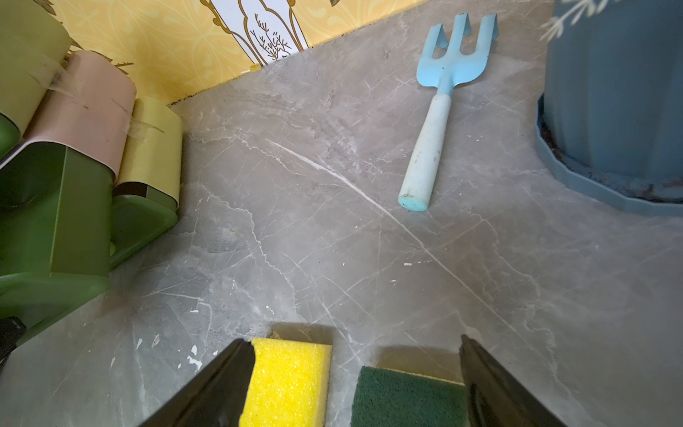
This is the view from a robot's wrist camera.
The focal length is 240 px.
What distance is the spot at (317,299) from the camera at, in metres? Answer in a sentence.
Along the camera's viewing axis, the spot at (317,299) is 0.218 m out.
The spot at (208,395) — depth, in metres? Answer in a sentence.
The spot at (208,395) appears at a camera distance of 0.071 m.
Give me the range from the camera to the spot at (257,342). [metres] Answer in a sentence.
The distance between the lens and the spot at (257,342) is 0.204 m.
How far from the camera would you say the spot at (315,185) is, in metres? Answer in a sentence.
The z-distance from the camera to the spot at (315,185) is 0.274 m.
How far from the camera would you say the spot at (416,399) is, in metres? Answer in a sentence.
By my estimate, the spot at (416,399) is 0.144 m from the camera.
Which has the larger depth value, the spot at (372,175) or the spot at (610,208)? Answer in a sentence.
Of the spot at (372,175) and the spot at (610,208), the more remote from the camera is the spot at (372,175).
